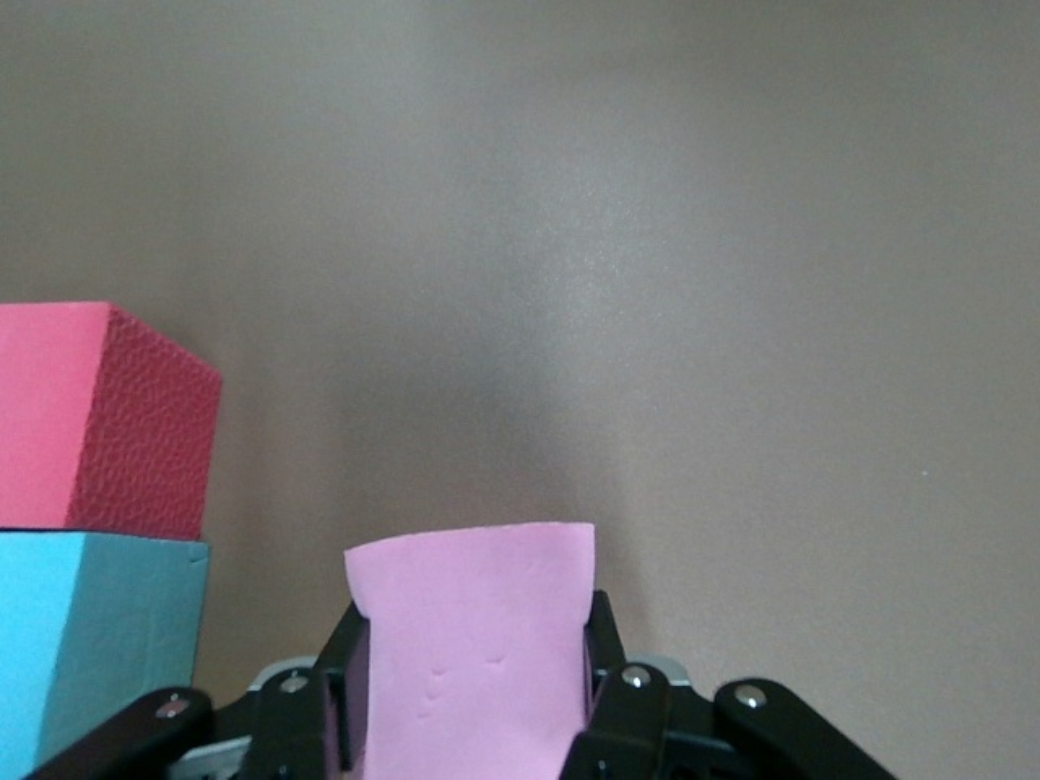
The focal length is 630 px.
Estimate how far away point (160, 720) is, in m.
0.102
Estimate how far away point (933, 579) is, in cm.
19.3
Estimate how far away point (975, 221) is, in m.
0.229
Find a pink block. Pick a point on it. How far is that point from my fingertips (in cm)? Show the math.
Where the fingertips would meet: at (482, 621), depth ≈ 16.4 cm
Pink block: at (106, 405), depth ≈ 16.2 cm
Forward = object depth − fingertip depth = 16.2 − 16.4 = -0.2 cm
Right of the fingertips ≈ -9.8 cm
Down from the fingertips ≈ -5.6 cm
Distance = √(forward² + right² + down²) = √((-0.2)² + (-9.8)² + (-5.6)²) = 11.3 cm
